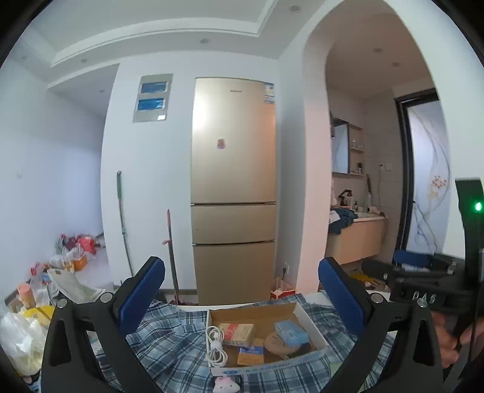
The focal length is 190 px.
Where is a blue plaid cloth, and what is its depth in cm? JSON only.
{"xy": [167, 343], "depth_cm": 30.0}
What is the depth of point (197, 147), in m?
1.027
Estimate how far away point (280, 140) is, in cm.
166.7
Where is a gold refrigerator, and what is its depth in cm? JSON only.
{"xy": [234, 206], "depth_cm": 110.8}
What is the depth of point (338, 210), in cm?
139.5
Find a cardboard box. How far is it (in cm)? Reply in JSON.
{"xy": [263, 317], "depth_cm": 42.8}
